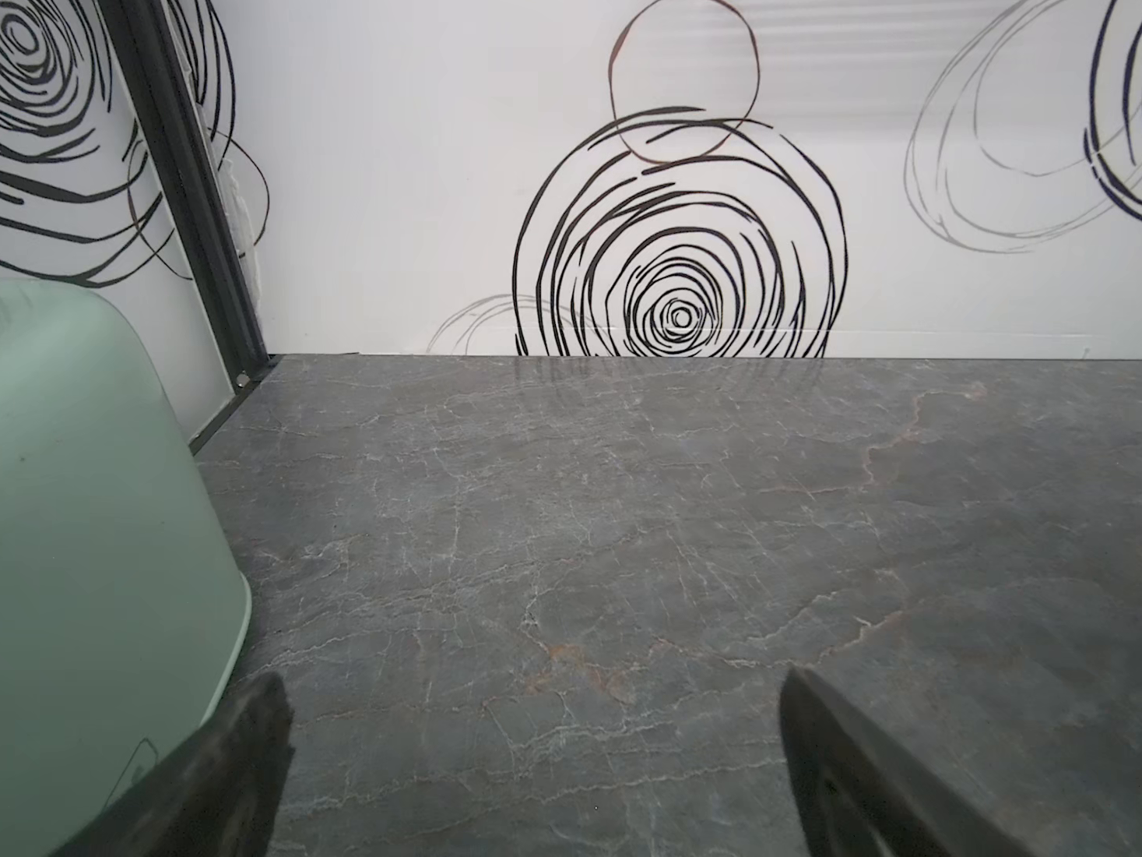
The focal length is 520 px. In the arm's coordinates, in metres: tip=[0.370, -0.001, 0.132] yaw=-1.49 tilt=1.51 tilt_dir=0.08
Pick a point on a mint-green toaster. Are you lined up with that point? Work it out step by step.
Mint-green toaster: pixel (21, 589)
Where the gripper would land, going straight down: below the image
Gap right in the image ≈ -0.132 m
Gap up in the image ≈ 0.037 m
Image right, in the arm's axes = (cos(yaw), sin(yaw)) = (cos(-1.49), sin(-1.49)) = (0.081, -0.997)
Image up, in the arm's axes = (-sin(yaw), cos(yaw)) = (0.997, 0.081)
Move = gap right × image right + gap up × image up = -0.132 × (0.081, -0.997) + 0.037 × (0.997, 0.081) = (0.026, 0.135) m
Target = tip + move = (0.370, -0.001) + (0.026, 0.135) = (0.396, 0.134) m
Length of the move = √(0.026² + 0.135²) = 0.137 m
Lined up (within 0.02 m)? 0.137 ≥ 0.02, so no
